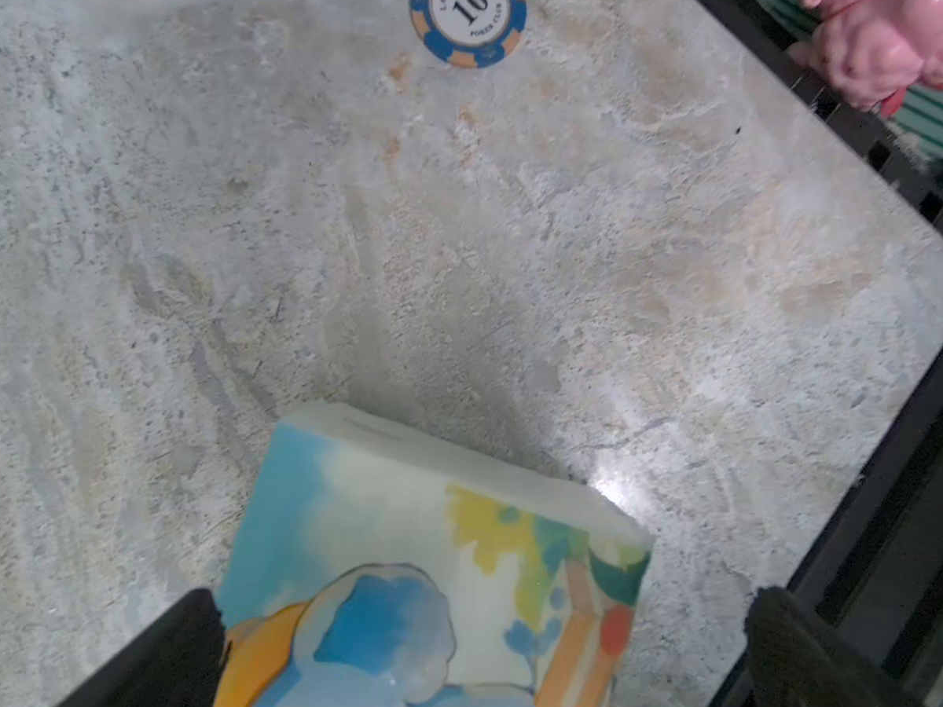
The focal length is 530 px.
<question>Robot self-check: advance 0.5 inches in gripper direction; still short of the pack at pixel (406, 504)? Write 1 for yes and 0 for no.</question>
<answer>1</answer>
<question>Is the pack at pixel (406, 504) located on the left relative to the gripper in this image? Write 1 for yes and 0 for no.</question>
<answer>1</answer>
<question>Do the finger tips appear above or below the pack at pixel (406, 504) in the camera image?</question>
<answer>below</answer>
